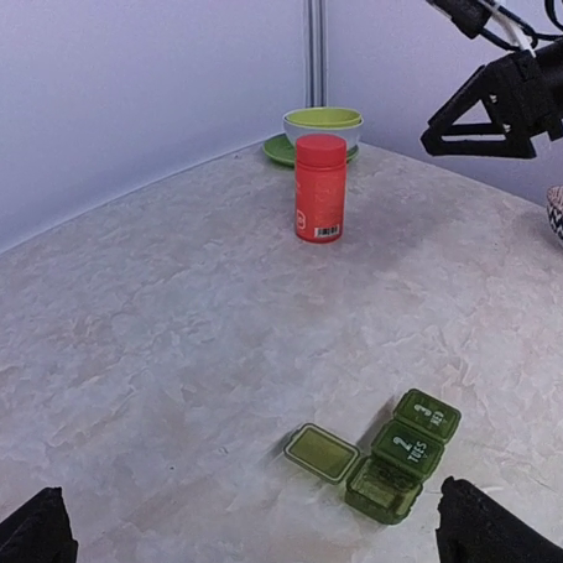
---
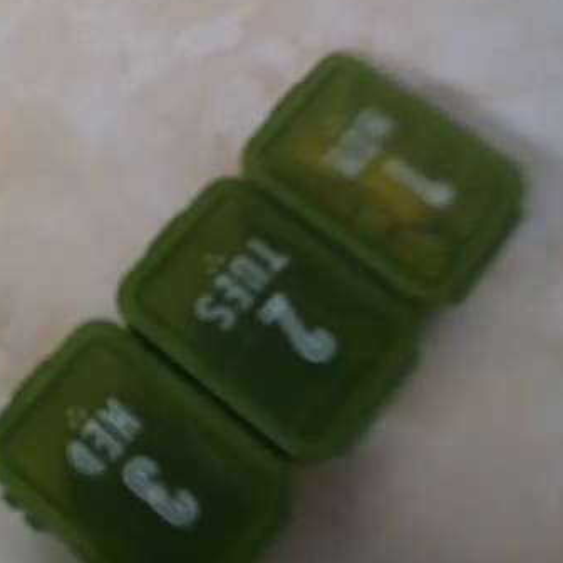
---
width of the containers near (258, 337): 28 mm.
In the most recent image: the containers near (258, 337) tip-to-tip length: 41 mm.
